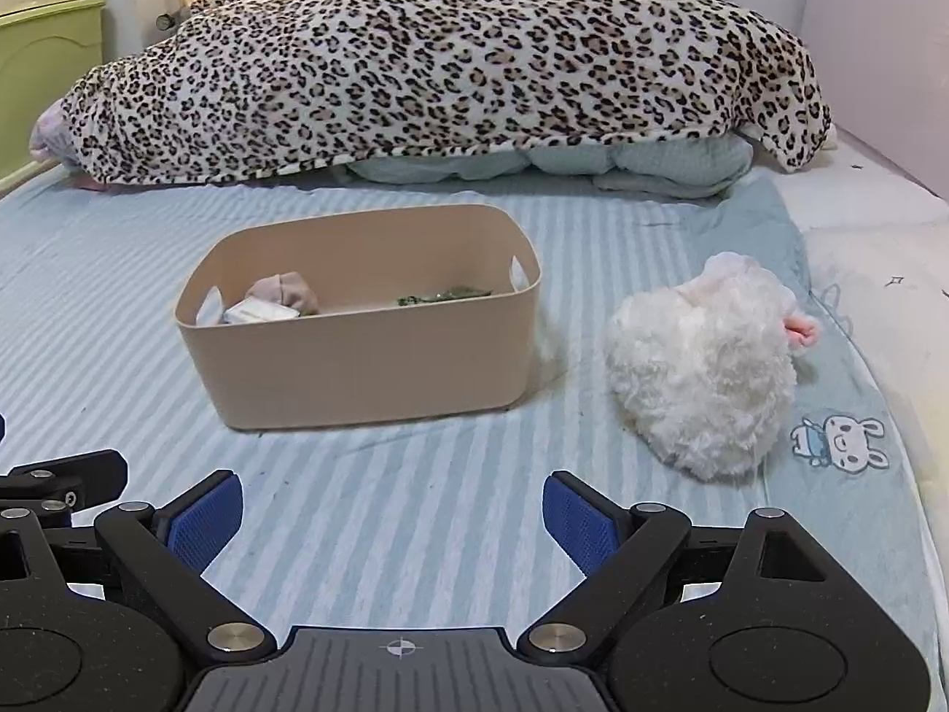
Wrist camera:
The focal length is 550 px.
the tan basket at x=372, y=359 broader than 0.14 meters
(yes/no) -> Yes
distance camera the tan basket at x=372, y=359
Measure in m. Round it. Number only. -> 0.40
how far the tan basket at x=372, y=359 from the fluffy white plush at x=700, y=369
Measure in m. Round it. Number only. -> 0.24
